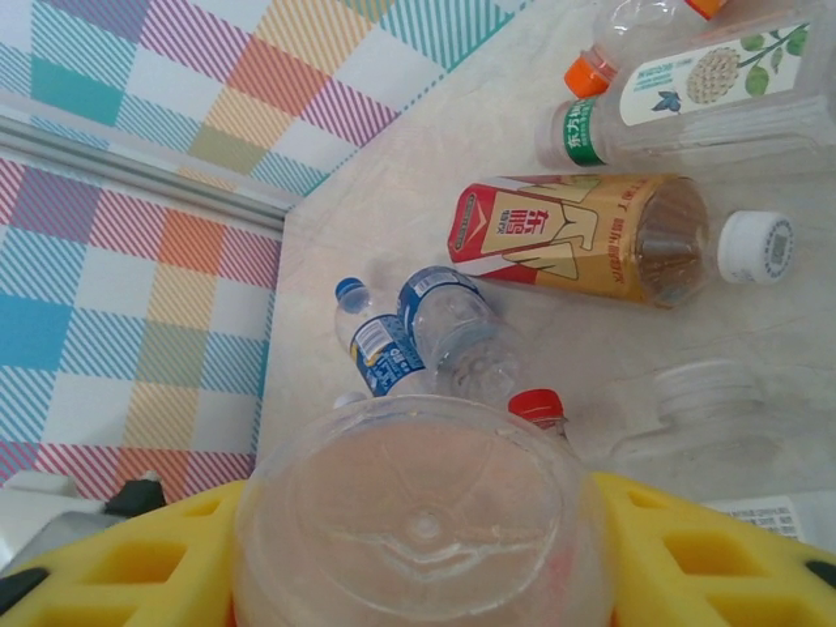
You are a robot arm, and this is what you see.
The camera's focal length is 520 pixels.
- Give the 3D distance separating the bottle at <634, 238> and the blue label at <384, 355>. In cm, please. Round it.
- Around 21 cm.
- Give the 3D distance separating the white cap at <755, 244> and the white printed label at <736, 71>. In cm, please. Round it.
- Around 7 cm.
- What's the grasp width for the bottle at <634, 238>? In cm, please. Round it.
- Around 6 cm.
